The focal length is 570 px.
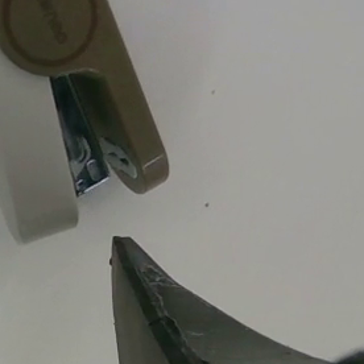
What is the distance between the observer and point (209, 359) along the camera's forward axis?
2.91 inches

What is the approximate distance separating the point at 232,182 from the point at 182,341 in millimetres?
111

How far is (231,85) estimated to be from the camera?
18.3 centimetres

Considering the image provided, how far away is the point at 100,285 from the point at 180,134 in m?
0.051

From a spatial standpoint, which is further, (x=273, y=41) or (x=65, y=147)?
(x=273, y=41)

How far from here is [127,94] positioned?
0.130m

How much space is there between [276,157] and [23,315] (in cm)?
9.8

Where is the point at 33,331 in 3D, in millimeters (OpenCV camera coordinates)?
(-43, 43, 159)

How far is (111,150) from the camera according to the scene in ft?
0.463

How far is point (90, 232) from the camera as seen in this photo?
16.3 centimetres

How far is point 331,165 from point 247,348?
143 millimetres

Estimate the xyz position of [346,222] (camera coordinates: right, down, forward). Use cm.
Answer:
(5.8, 1.5, 22.5)

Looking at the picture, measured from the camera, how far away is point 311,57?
200 mm

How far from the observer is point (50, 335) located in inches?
6.38

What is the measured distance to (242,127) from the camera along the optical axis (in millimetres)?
188

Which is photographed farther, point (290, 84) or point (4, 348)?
point (290, 84)

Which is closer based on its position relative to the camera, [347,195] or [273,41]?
[273,41]
